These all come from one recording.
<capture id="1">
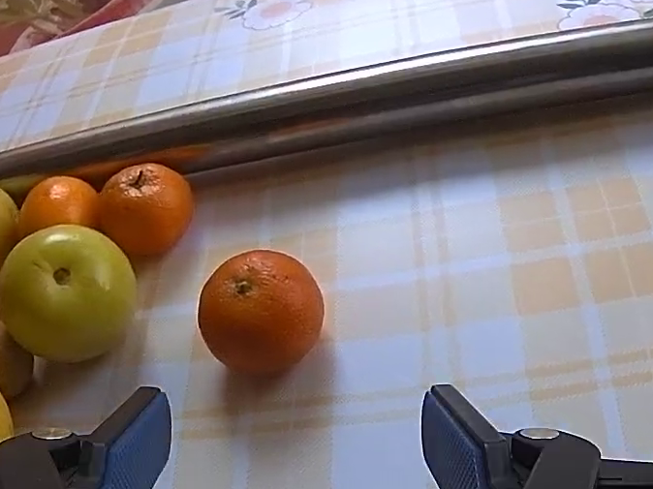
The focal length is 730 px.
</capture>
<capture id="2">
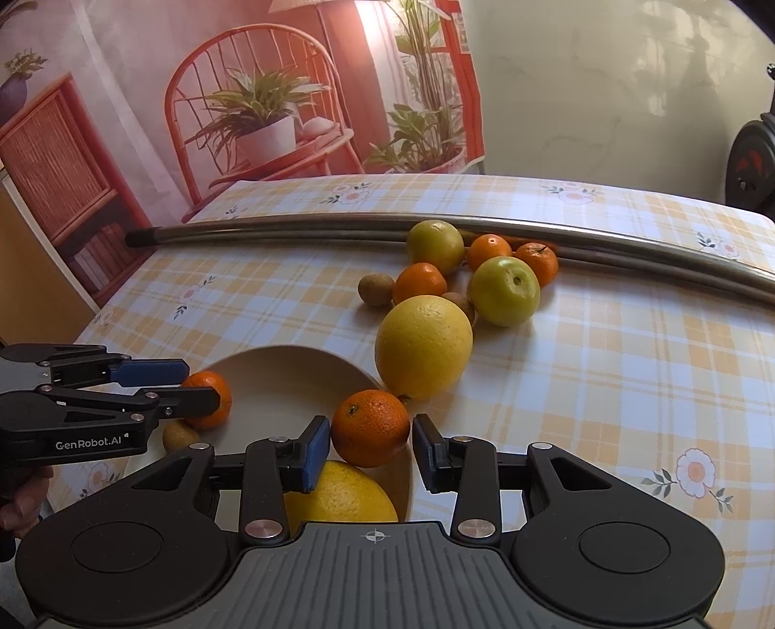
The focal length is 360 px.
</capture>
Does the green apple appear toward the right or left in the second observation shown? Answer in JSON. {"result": "right"}
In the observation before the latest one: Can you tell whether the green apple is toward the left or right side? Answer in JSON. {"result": "left"}
